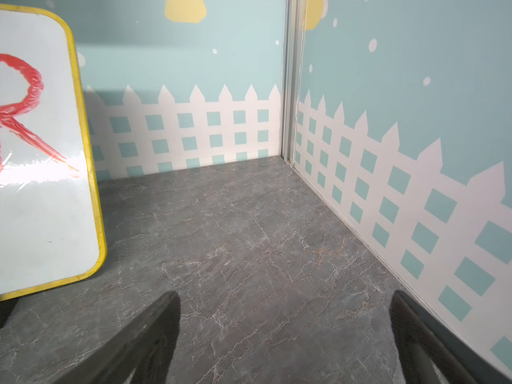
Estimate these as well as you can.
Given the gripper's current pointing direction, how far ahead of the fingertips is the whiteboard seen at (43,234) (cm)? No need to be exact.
12
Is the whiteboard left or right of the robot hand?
left
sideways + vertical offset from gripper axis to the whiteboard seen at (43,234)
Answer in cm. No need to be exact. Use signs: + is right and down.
(-26, 6)
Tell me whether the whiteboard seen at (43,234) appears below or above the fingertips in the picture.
above
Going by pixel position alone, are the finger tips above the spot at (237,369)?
yes
